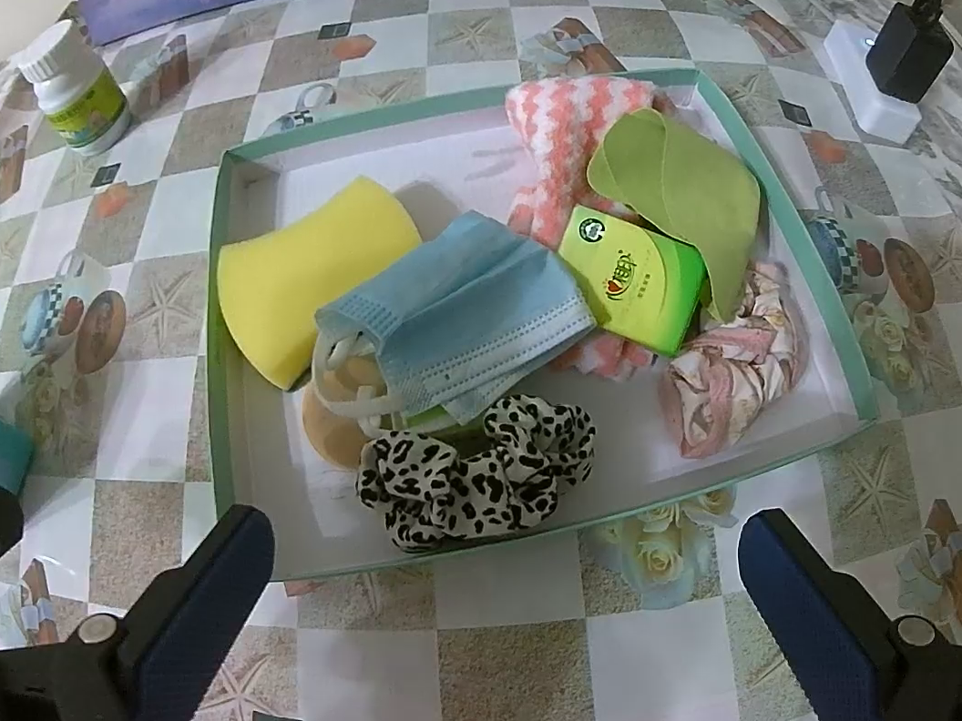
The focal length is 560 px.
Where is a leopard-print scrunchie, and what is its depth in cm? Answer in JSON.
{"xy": [433, 494], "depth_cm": 18.4}
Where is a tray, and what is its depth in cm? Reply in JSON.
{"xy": [447, 154], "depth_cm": 31.2}
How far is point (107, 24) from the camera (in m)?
0.388
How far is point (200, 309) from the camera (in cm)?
28.0
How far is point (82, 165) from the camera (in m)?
0.334
